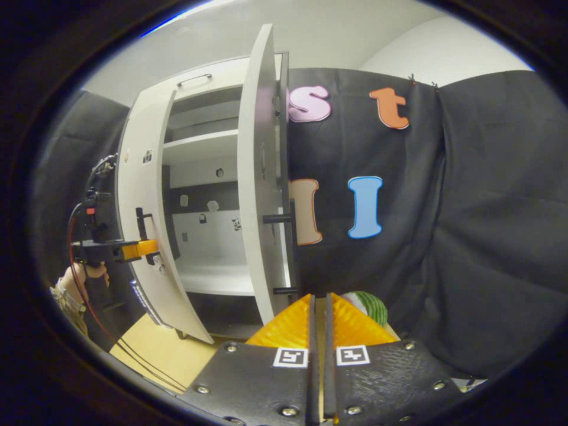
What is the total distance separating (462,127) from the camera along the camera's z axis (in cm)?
38.9

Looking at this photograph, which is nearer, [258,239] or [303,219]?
[258,239]

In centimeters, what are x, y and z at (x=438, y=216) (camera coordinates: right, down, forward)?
(56.2, 1.0, 53.5)

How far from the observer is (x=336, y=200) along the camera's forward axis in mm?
610

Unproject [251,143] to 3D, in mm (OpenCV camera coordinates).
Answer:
(-25, -56, 128)

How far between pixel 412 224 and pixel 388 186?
6.88 inches

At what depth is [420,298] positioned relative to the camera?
595 millimetres

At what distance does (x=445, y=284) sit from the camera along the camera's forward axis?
47.3 cm

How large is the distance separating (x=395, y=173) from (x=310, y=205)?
0.31 metres

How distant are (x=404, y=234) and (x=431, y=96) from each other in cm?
68.0

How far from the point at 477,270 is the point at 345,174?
59.2cm

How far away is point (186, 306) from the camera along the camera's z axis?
29.0 centimetres

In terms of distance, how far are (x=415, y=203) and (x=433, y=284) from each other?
0.40 meters

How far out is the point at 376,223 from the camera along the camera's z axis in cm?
57.3

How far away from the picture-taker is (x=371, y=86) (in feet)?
1.76

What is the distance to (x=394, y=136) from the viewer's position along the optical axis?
21.25 inches

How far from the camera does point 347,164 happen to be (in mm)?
595

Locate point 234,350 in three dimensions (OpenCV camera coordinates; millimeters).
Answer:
(-26, 68, 62)

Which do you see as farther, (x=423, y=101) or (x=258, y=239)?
(x=423, y=101)

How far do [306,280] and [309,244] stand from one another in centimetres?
15.6

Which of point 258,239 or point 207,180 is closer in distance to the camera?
point 258,239
